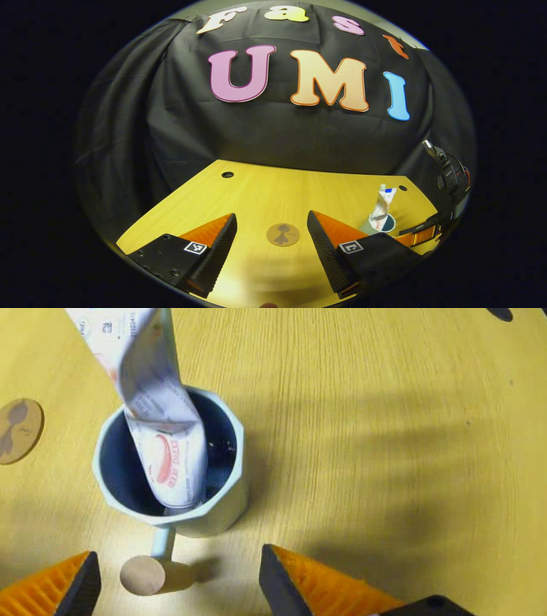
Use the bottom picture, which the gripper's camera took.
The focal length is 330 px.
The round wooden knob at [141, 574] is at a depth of 13.4 centimetres.
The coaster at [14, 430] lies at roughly 26.0 centimetres from the camera.
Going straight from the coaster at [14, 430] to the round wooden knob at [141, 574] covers 26.9 centimetres.
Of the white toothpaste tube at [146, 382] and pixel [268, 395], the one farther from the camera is pixel [268, 395].
